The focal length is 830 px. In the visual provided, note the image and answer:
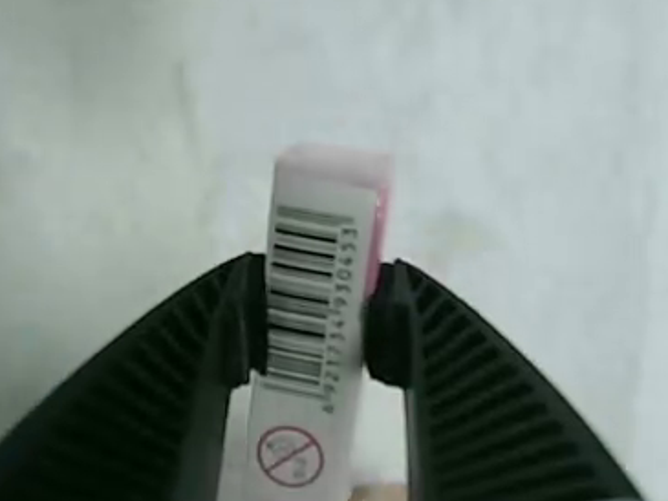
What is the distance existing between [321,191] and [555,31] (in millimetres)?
113

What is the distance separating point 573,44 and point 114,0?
0.400 ft

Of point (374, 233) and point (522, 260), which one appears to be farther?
point (522, 260)

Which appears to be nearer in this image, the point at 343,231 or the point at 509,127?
the point at 343,231

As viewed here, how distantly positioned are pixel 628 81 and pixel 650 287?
63mm

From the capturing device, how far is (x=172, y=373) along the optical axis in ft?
0.351

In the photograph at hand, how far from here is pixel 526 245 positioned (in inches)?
9.44

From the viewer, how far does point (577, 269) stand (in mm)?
242

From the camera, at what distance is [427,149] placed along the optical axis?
0.228 metres

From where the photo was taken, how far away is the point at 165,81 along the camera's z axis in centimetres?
22.4

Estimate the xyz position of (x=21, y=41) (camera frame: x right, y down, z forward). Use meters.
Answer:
(-0.086, -0.057, 0.222)

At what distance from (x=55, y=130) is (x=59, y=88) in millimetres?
13

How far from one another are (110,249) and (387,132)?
0.294 ft

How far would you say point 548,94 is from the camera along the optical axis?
22.0 centimetres

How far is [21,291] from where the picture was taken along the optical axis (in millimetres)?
256

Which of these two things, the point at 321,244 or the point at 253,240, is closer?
the point at 321,244

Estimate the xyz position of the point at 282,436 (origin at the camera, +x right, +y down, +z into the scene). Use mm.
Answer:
(-9, 31, 145)

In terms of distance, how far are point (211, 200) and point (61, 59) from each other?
0.057 metres

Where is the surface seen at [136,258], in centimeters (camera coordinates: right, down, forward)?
(-5.9, 0.2, 24.8)

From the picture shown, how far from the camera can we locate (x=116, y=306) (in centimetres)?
25.6

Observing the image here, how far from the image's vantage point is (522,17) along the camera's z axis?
21.1 cm
